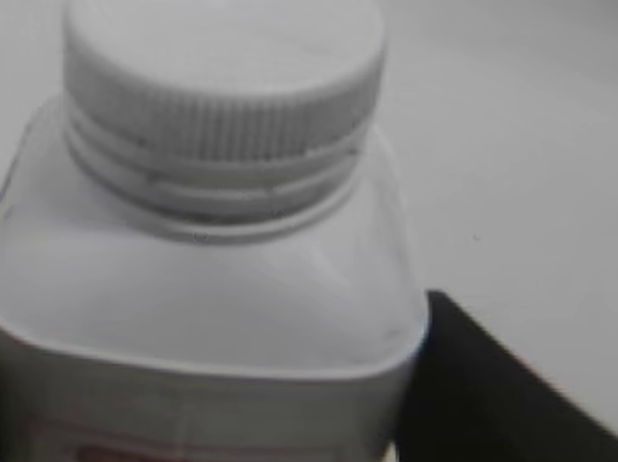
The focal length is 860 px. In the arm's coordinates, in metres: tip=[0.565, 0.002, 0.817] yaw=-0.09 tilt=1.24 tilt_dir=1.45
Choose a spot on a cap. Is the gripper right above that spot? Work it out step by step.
Cap: at (226, 74)
Spot straight below the gripper: (201, 360)
Error right in the picture ≈ -0.002 m
Error up in the picture ≈ 0.007 m
Picture right, in the arm's axes = (cos(yaw), sin(yaw)) = (cos(-0.09), sin(-0.09)) = (0.996, -0.090)
Picture up, in the arm's axes = (-sin(yaw), cos(yaw)) = (0.090, 0.996)
Move = error right × picture right + error up × picture up = -0.002 × (0.996, -0.090) + 0.007 × (0.090, 0.996) = (-0.001, 0.007) m
New position = tip + move = (0.565, 0.002) + (-0.001, 0.007) = (0.564, 0.009) m
Distance to move = √((-0.001)² + 0.007²) = 0.007 m
Lined up (within 0.02 m)? 0.007 < 0.02, so yes
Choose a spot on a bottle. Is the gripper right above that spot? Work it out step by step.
Bottle: at (200, 312)
Spot straight below the gripper: (201, 360)
Error right in the picture ≈ -0.002 m
Error up in the picture ≈ -0.009 m, ignoring height (the point only appears above the landing spot because of the viewpoint)
Picture right, in the arm's axes = (cos(yaw), sin(yaw)) = (cos(-0.09), sin(-0.09)) = (0.996, -0.090)
Picture up, in the arm's axes = (-sin(yaw), cos(yaw)) = (0.090, 0.996)
Move = error right × picture right + error up × picture up = -0.002 × (0.996, -0.090) + (-0.009) × (0.090, 0.996) = (-0.003, -0.009) m
New position = tip + move = (0.565, 0.002) + (-0.003, -0.009) = (0.562, -0.007) m
Distance to move = √((-0.003)² + (-0.009)²) = 0.009 m
Lined up (within 0.02 m)? 0.009 < 0.02, so yes
